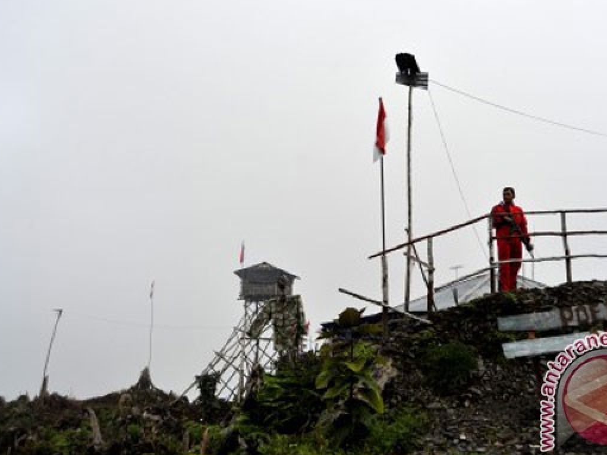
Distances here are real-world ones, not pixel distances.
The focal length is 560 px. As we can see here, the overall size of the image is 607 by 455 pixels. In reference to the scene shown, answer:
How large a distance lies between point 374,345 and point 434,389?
79.8 inches

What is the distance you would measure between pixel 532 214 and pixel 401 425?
690 cm

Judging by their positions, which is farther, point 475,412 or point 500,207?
point 500,207

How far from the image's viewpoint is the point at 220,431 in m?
11.4

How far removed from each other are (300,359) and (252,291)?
20456 mm

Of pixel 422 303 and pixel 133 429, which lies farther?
pixel 422 303

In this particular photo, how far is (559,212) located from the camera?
13304 mm

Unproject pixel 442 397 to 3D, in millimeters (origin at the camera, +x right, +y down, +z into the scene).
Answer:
(2496, 3059, 9981)

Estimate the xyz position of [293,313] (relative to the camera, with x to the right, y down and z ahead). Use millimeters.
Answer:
(-260, 2402, 15503)

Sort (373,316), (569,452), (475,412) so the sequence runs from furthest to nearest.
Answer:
1. (373,316)
2. (475,412)
3. (569,452)

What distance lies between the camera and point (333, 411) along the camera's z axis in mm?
9216

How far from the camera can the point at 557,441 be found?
24.7ft

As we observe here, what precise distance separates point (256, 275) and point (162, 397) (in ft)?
45.1

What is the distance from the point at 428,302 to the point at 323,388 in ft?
13.0

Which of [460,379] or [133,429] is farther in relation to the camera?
[133,429]

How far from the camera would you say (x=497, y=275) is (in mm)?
13650

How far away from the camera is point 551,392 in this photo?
7.62 m

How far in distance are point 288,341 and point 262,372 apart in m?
1.37

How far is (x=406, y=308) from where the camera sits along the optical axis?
1345 centimetres

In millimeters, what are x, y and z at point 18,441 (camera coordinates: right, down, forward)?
(-6012, 4519, 11990)

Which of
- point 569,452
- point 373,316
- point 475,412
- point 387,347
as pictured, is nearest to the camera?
point 569,452

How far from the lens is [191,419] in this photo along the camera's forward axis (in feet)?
51.0

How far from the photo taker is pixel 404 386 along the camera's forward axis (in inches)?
411
